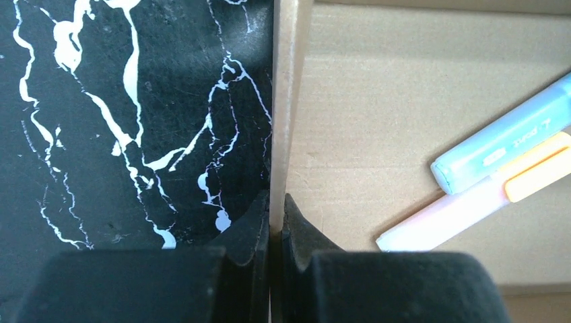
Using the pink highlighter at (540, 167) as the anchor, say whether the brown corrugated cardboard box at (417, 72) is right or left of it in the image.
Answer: Left
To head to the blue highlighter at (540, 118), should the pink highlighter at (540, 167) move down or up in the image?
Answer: Up
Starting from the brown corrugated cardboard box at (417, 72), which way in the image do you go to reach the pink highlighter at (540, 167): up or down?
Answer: Down
